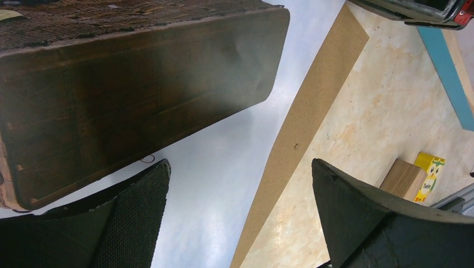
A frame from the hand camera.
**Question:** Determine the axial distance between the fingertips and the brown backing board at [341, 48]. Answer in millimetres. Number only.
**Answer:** 96

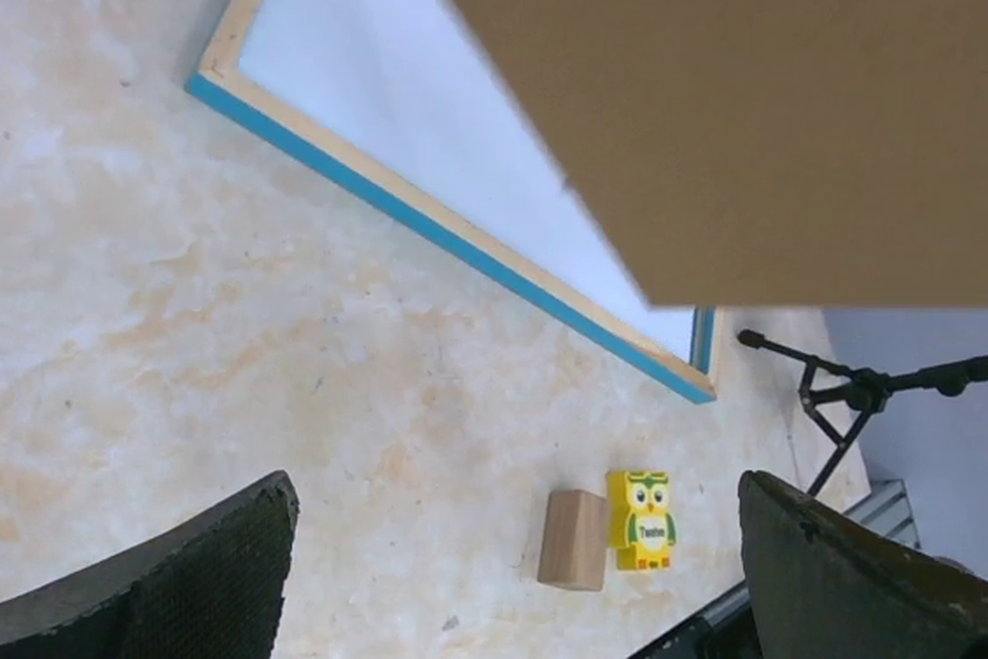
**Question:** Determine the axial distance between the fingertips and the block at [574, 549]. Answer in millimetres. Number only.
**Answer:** 151

